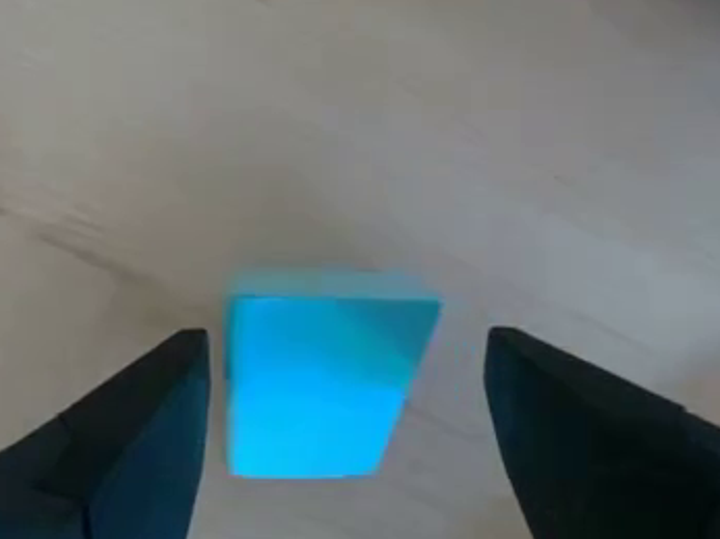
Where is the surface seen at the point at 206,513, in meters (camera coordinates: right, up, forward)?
(-0.029, -0.046, 0.123)

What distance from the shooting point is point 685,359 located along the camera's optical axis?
0.434 ft

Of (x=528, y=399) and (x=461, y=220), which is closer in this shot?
(x=528, y=399)

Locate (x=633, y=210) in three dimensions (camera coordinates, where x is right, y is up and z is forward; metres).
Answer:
(0.050, 0.011, 0.128)

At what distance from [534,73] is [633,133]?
2.2 centimetres

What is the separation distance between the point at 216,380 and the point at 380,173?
48mm

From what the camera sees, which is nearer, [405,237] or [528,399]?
[528,399]

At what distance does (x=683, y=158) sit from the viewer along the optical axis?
0.419 feet

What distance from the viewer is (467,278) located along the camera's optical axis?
125 mm

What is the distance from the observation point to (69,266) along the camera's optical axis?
11.5 centimetres

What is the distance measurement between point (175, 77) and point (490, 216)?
6.2cm

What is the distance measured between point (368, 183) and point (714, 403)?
0.079 metres

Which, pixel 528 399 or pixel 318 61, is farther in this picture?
pixel 318 61

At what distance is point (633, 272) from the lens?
12.9 centimetres

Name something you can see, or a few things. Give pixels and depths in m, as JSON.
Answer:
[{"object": "mint green block", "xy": [326, 380], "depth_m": 0.104}]

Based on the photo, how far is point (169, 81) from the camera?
114 millimetres

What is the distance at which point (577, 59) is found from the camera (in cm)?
12.3

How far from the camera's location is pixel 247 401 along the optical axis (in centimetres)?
10.3
